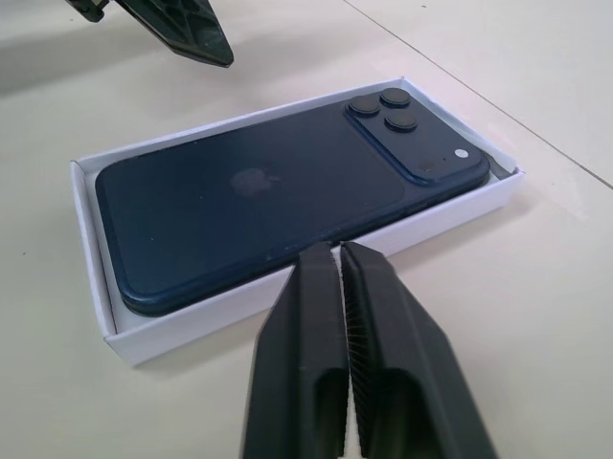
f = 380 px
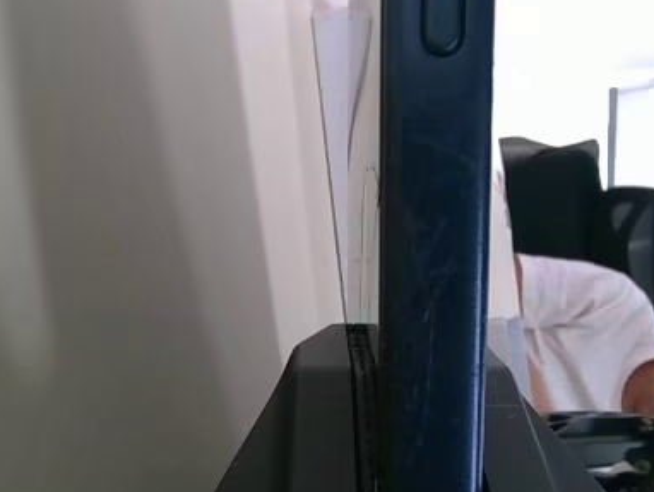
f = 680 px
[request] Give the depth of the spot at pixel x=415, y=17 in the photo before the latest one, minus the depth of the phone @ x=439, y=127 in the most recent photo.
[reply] 11.2 inches
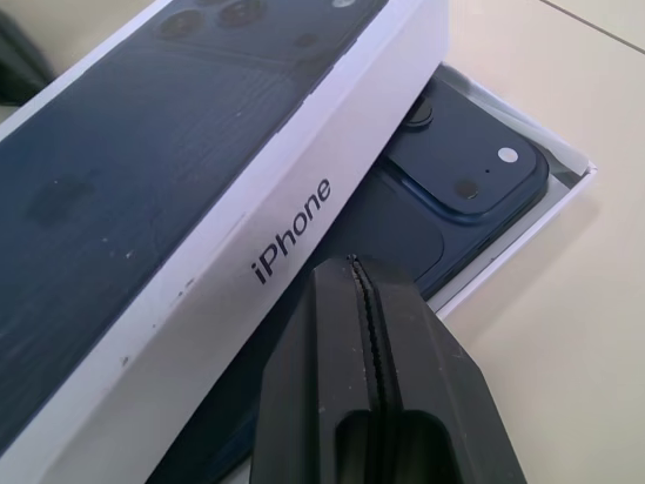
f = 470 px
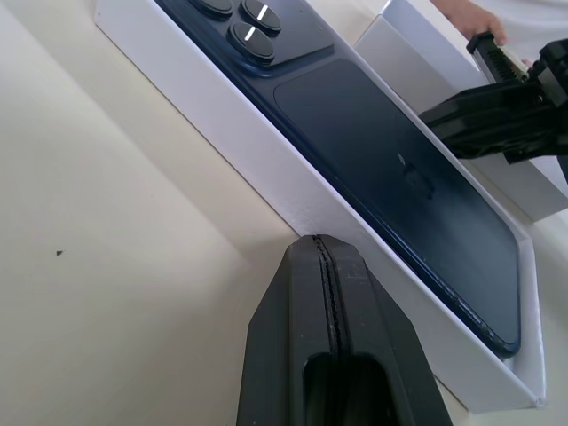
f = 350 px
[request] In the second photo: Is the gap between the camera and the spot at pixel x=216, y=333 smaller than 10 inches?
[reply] yes
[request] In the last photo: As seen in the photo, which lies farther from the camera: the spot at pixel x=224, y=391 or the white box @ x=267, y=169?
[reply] the white box @ x=267, y=169
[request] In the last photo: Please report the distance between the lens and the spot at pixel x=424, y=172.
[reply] 5.2 inches
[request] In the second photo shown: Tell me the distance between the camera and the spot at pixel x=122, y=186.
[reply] 4.6 inches
